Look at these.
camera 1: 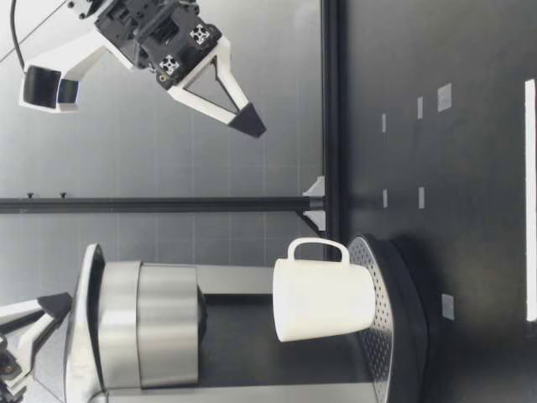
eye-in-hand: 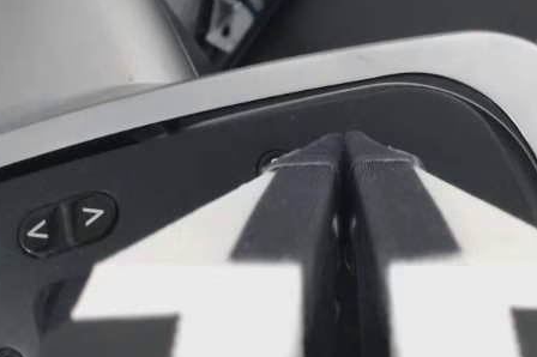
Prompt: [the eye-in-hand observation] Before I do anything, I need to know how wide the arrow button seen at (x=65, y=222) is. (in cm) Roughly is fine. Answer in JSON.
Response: {"answer_cm": 1}

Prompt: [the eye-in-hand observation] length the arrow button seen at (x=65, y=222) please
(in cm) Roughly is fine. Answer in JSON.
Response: {"answer_cm": 2}

